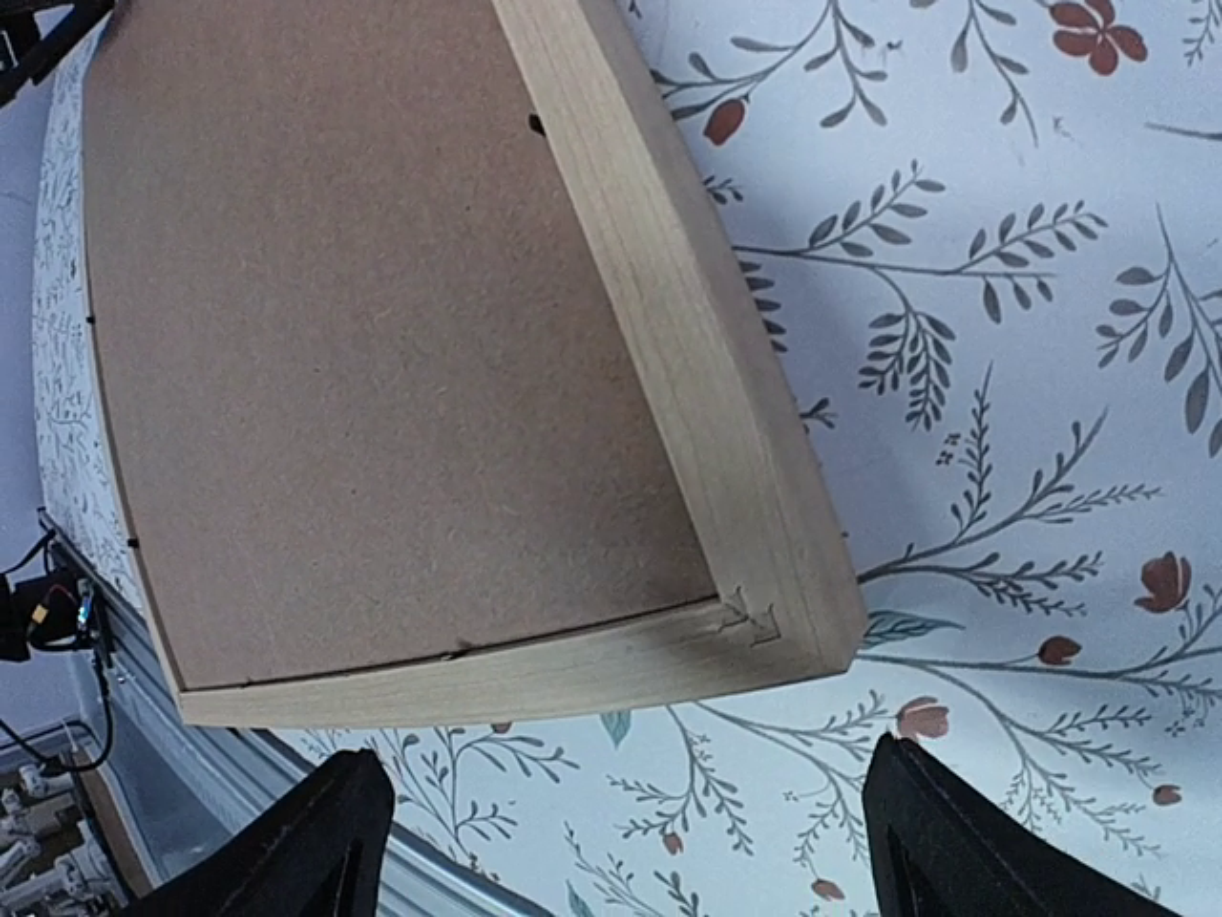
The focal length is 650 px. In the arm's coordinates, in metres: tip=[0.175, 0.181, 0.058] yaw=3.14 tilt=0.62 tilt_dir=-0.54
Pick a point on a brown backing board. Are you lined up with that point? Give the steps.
Brown backing board: pixel (388, 449)
Spot straight below the gripper: (694, 715)
Gap right in the image ~ -0.086 m
Gap up in the image ~ 0.046 m
Image right, in the arm's axes = (cos(yaw), sin(yaw)) = (cos(3.14), sin(3.14)) = (-1.000, 0.002)
Image up, in the arm's axes = (-sin(yaw), cos(yaw)) = (-0.002, -1.000)
Move = gap right * image right + gap up * image up = -0.086 * (-1.000, 0.002) + 0.046 * (-0.002, -1.000) = (0.086, -0.046) m
Goal = tip + move = (0.175, 0.181) + (0.086, -0.046) = (0.261, 0.135) m
Distance to move = sqrt(0.086**2 + (-0.046)**2) = 0.098 m
Lined up (within 0.02 m)? 0.098 >= 0.02, so no
